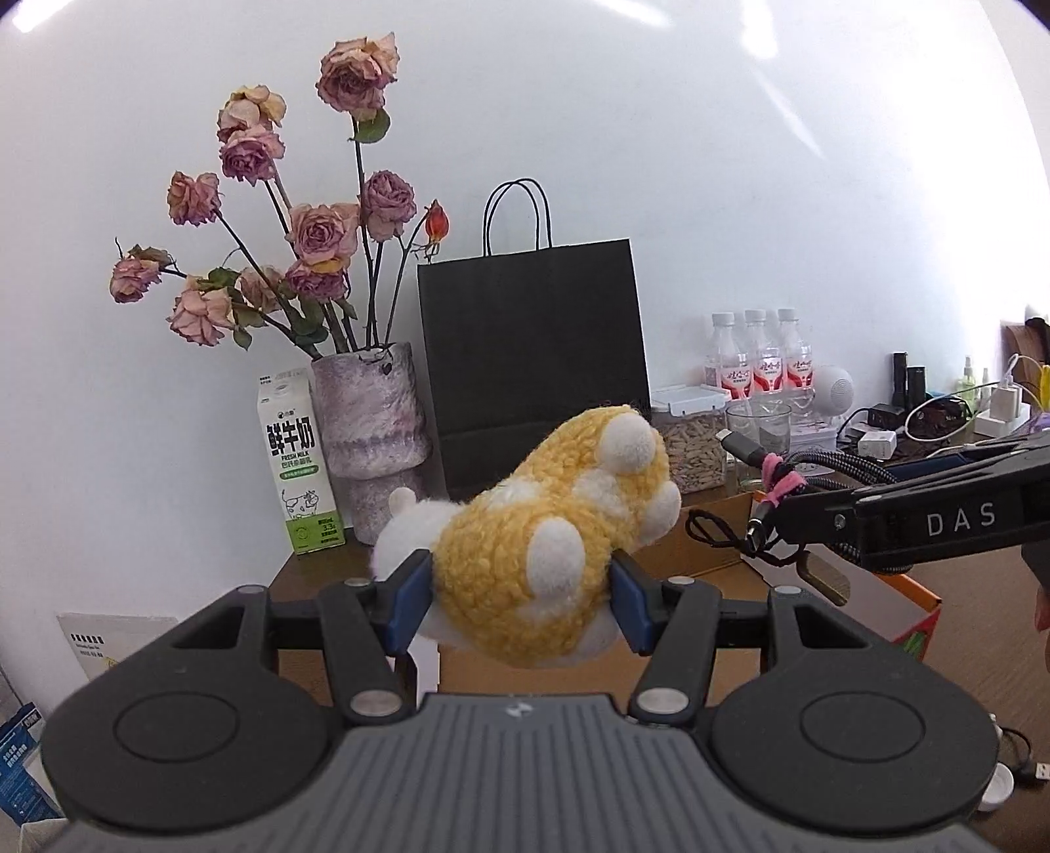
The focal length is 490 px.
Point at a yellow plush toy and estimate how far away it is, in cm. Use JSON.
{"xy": [519, 558], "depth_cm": 12.5}
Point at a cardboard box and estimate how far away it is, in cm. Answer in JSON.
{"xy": [902, 611], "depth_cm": 22.0}
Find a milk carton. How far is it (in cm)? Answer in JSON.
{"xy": [286, 410], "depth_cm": 55.3}
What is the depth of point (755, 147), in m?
0.618
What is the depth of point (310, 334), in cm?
51.4
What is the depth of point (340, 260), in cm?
44.1
